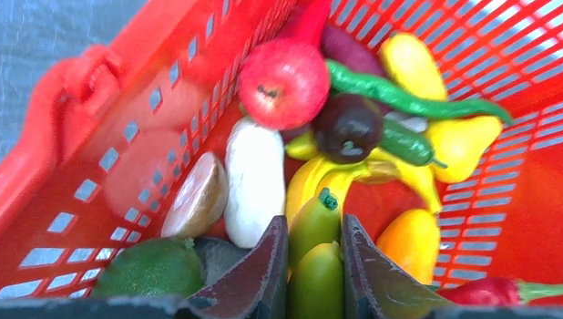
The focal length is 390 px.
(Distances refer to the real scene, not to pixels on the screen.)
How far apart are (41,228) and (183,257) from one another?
130mm

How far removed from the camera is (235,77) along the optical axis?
352 millimetres

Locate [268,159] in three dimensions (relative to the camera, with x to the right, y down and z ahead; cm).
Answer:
(-1.1, 0.0, 35.0)

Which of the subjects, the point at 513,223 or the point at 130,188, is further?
the point at 513,223

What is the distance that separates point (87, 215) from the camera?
190 millimetres

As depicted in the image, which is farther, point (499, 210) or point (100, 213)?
point (499, 210)

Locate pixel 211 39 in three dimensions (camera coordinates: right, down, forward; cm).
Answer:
(-3.6, -6.3, 21.6)

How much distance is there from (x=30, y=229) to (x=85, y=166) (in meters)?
0.028

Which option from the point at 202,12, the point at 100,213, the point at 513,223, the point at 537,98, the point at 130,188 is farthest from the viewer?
the point at 537,98

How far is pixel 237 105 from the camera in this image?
1.271 ft

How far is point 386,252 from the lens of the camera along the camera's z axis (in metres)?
0.371

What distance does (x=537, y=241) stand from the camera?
290 millimetres

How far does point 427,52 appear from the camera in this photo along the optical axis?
396mm

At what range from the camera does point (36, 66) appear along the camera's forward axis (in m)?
0.374

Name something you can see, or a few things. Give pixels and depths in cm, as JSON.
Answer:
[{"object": "long green pepper", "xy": [404, 103], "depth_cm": 38.9}, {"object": "red chili", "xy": [498, 293], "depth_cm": 25.5}, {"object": "red apple", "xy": [283, 84], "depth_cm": 31.8}]

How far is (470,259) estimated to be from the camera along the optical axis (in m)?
0.341

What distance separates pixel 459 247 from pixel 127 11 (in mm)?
396

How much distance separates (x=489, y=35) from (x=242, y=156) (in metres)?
0.259
